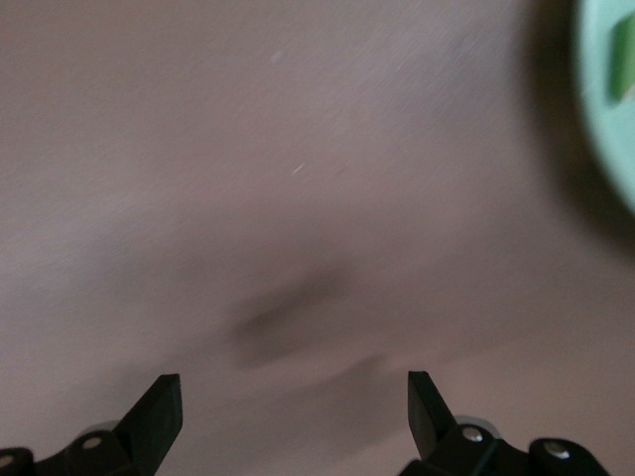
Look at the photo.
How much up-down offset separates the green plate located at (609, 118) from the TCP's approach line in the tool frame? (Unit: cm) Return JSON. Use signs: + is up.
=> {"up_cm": 10.8}
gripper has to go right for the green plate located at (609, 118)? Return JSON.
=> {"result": true}
